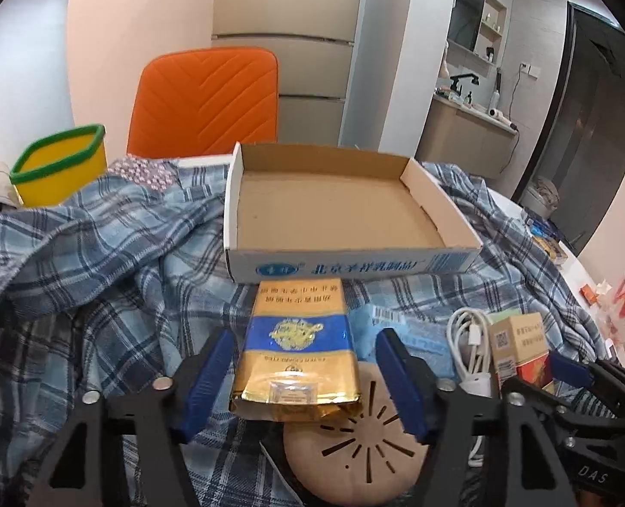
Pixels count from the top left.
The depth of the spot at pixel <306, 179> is 32.3 cm.
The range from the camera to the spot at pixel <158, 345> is 15.4 cm.
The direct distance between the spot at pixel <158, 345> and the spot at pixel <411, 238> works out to 26.1 cm.
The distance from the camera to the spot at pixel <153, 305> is 15.0 cm.
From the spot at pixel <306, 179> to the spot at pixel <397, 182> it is 13.8 cm.
